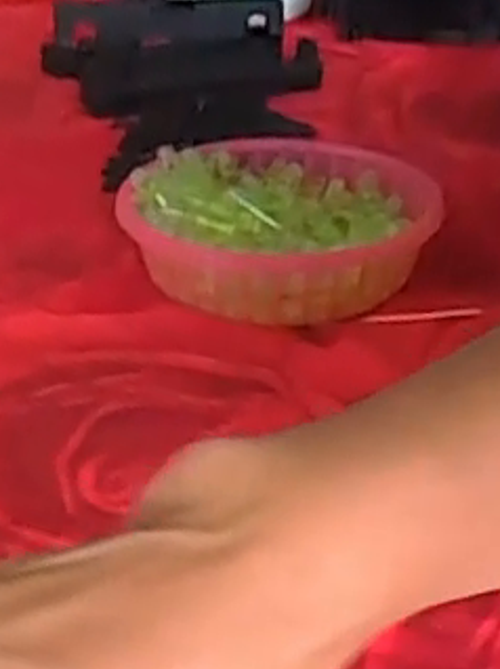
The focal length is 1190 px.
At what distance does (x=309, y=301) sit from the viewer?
1.932 ft

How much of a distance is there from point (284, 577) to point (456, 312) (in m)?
0.399

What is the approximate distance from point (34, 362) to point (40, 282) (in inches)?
3.23

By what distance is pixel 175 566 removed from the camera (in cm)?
22.3

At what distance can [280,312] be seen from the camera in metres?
0.592

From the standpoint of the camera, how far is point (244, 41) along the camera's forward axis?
99.1 cm

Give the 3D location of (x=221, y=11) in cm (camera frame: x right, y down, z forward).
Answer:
(-2.3, -26.9, 100.5)

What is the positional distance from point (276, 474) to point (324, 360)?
0.322 meters

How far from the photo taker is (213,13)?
3.286 feet

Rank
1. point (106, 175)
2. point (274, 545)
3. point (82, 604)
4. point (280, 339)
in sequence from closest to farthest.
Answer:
point (82, 604)
point (274, 545)
point (280, 339)
point (106, 175)

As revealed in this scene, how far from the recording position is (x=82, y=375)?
555 millimetres

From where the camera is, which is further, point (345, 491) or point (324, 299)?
point (324, 299)

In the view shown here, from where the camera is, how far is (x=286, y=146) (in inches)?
27.83

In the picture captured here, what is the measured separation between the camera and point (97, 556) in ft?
0.722

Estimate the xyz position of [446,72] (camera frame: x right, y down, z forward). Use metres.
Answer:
(0.175, -0.232, 1.060)

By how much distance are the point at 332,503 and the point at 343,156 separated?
1.601ft

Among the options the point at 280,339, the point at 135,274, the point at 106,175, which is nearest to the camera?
the point at 280,339

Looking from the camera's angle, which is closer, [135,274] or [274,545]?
[274,545]

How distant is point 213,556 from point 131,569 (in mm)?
17

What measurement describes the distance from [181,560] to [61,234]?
496mm

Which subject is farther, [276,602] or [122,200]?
[122,200]

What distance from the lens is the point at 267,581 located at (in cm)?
22.6

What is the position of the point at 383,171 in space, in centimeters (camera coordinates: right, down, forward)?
(7.6, -9.2, 67.4)
